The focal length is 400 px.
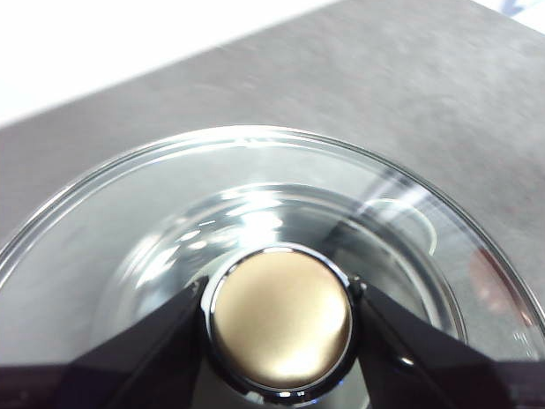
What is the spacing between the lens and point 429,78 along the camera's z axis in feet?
2.247

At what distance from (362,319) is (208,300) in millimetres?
43

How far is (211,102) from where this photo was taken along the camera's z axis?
0.637 meters

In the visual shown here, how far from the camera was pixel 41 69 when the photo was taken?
577 millimetres

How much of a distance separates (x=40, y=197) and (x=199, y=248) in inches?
16.42

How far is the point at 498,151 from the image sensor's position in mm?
571

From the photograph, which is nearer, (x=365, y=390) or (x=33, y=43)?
(x=365, y=390)

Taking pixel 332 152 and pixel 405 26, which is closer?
pixel 332 152

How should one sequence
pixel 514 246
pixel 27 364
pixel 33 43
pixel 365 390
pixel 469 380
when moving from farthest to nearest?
pixel 33 43
pixel 514 246
pixel 27 364
pixel 365 390
pixel 469 380

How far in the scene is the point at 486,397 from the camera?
0.057 m

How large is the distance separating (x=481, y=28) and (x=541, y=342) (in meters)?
0.818

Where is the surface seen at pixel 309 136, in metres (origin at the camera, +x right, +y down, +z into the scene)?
(0.019, -0.036, 0.210)

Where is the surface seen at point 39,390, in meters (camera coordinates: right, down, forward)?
(-0.031, 0.025, 0.054)

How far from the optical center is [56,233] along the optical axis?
175 millimetres

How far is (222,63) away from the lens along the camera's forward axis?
70.6 centimetres

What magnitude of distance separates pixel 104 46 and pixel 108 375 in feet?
2.136

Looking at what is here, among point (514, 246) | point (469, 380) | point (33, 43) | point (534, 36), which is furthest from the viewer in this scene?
point (534, 36)

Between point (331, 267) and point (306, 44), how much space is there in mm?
714

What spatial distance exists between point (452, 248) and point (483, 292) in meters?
0.023

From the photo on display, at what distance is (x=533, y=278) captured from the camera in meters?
0.444

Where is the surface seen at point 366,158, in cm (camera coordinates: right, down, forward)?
(4.8, -2.4, 20.2)

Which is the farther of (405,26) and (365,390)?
(405,26)

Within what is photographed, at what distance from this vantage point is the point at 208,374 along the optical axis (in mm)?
113
